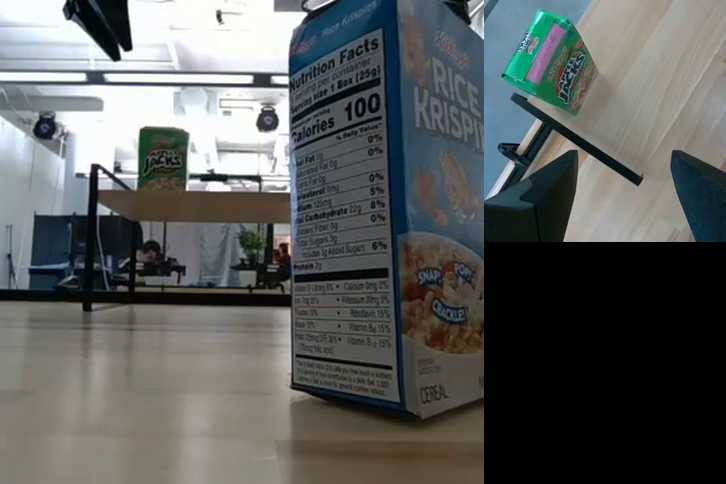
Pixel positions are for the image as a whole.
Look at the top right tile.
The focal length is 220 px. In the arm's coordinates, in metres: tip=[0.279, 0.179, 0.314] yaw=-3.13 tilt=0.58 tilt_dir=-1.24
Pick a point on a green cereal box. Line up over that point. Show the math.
Green cereal box: pixel (553, 61)
Where the gripper would land: (644, 164)
Gap right in the picture ≈ -0.074 m
Gap up in the picture ≈ 0.093 m
Picture right, in the arm's axes = (cos(yaw), sin(yaw)) = (cos(-3.13), sin(-3.13)) = (-1.000, -0.012)
Picture up, in the arm's axes = (-sin(yaw), cos(yaw)) = (0.012, -1.000)
Move = gap right × picture right + gap up × picture up = -0.074 × (-1.000, -0.012) + 0.093 × (0.012, -1.000) = (0.075, -0.092) m
New position = tip + move = (0.279, 0.179) + (0.075, -0.092) = (0.354, 0.087) m
Distance to move = √(0.075² + (-0.092)²) = 0.119 m
Lined up to begin with (within 0.02 m)? 0.119 ≥ 0.02, so no
